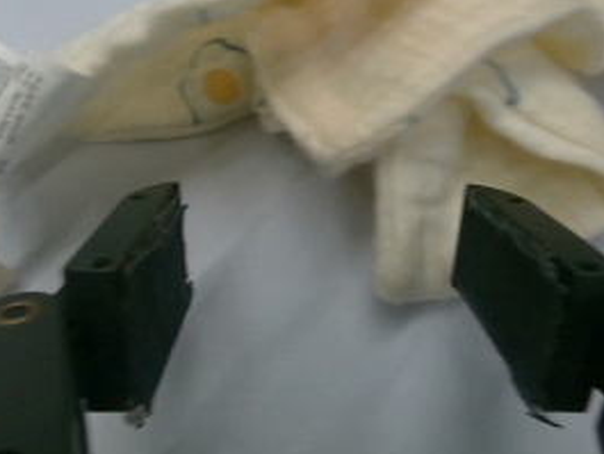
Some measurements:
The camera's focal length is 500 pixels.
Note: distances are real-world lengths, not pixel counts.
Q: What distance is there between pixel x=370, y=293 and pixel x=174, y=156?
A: About 6.6 cm.
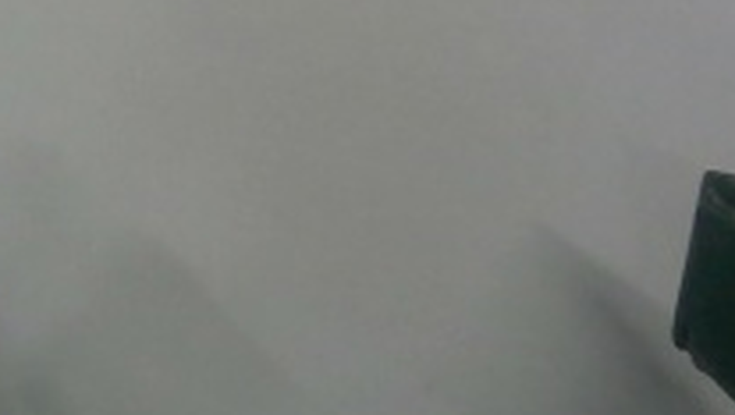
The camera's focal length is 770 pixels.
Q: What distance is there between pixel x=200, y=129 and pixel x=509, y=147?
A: About 4.9 cm.
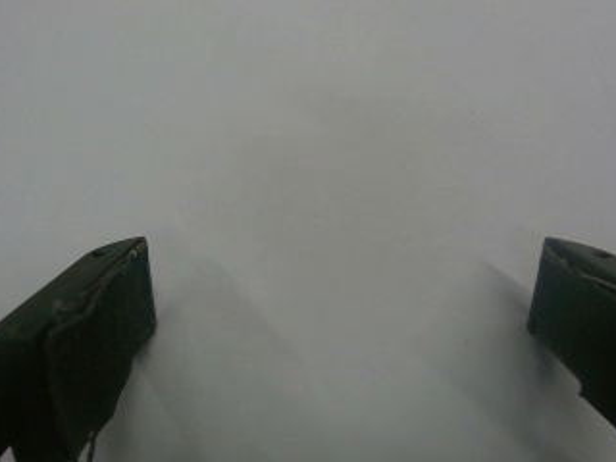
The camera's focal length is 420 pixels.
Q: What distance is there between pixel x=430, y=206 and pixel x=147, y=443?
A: About 9.9 cm.
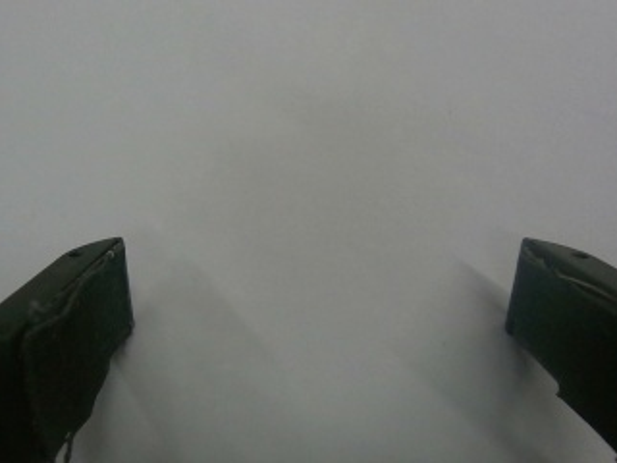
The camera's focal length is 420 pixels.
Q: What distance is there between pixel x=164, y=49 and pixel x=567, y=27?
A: About 14.4 cm.
